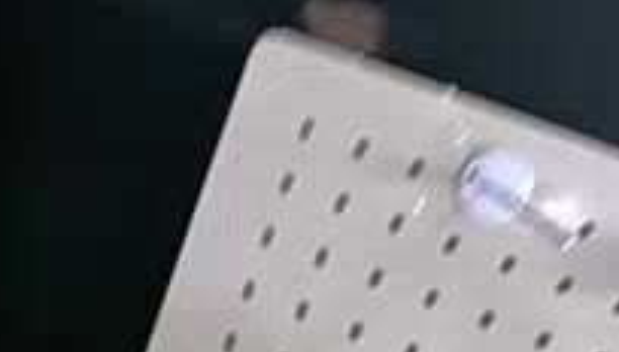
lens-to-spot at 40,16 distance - 18 inches
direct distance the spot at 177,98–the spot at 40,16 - 5 inches
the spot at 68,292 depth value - 19 inches
